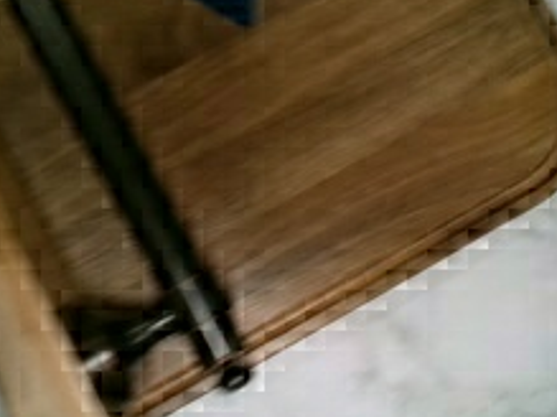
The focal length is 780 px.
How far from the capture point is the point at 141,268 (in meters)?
0.391

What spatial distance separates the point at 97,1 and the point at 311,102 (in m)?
0.121

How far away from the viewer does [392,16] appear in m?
0.412

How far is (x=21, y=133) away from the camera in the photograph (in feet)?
1.289

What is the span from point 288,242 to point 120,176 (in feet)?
0.350

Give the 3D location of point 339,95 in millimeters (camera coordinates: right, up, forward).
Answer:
(31, 58, 406)

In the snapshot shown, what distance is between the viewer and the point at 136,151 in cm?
32.5

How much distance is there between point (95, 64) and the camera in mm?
330

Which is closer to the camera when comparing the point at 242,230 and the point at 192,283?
the point at 192,283

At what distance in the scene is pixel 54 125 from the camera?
1.296 ft

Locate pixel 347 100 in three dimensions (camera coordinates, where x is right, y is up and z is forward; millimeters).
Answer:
(35, 56, 406)

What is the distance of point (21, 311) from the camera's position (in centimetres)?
28.9

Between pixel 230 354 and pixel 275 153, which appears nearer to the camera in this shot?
pixel 230 354

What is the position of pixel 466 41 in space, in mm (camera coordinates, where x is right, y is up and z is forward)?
(98, 87, 413)

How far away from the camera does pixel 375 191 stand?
1.318 ft

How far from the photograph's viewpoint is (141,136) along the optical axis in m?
0.398

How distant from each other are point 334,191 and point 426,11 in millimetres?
107

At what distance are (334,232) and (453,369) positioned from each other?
9.3 centimetres

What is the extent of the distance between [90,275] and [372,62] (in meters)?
0.181

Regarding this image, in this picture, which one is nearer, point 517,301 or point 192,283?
point 192,283

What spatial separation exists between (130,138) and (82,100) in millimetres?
25
